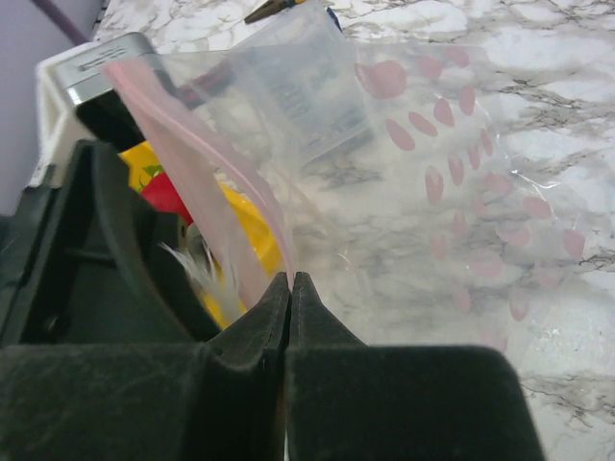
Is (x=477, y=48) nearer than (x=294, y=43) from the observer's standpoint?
Yes

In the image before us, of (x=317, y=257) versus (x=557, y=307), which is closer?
(x=557, y=307)

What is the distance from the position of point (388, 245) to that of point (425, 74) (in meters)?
0.211

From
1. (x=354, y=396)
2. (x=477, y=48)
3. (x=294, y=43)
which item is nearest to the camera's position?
(x=354, y=396)

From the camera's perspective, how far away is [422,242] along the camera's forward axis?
1.251ft

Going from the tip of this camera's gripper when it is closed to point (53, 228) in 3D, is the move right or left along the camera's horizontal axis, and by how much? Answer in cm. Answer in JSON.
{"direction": "left", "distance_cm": 8.2}

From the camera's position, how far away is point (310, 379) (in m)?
0.032

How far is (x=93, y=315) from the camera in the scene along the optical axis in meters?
0.128

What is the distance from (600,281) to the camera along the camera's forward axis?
1.067ft

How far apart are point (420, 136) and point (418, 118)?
0.078 ft

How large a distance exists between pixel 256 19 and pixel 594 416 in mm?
603

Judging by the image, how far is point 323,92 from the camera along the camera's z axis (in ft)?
1.494

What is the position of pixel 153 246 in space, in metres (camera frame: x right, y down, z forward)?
(-0.082, 0.007, 0.196)

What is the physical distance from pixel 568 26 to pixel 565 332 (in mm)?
326

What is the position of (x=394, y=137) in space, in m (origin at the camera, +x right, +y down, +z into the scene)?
(0.095, -0.107, 0.425)

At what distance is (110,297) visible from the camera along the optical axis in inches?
5.09

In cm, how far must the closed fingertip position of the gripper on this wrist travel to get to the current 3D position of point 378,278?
24.8

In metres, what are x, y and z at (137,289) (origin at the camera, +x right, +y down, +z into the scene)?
(-0.058, 0.019, 0.126)

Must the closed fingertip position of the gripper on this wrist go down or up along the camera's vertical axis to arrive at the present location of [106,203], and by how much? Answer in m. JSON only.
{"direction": "up", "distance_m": 0.030}

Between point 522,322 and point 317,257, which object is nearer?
point 522,322

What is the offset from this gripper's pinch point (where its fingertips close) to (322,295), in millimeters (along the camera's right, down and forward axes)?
(19, 46, 247)

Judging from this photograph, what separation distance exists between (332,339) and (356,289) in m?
0.309

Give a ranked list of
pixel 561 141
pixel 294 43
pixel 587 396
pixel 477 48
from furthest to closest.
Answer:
1. pixel 294 43
2. pixel 477 48
3. pixel 561 141
4. pixel 587 396

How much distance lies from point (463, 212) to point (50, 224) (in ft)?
1.145

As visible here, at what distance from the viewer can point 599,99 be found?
371 millimetres

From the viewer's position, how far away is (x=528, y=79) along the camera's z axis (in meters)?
0.400

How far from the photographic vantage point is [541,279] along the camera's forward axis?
0.339 meters
